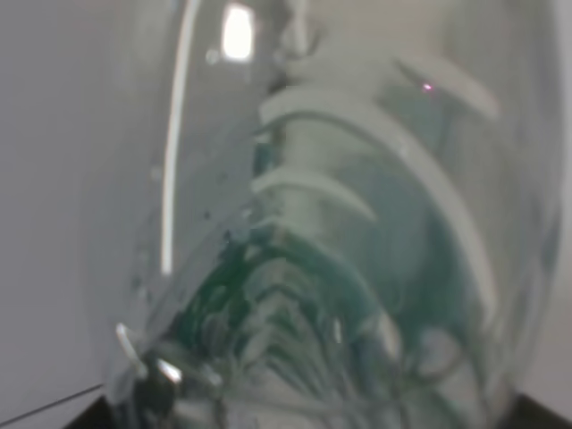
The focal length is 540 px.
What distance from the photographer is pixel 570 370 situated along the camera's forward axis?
20.6cm
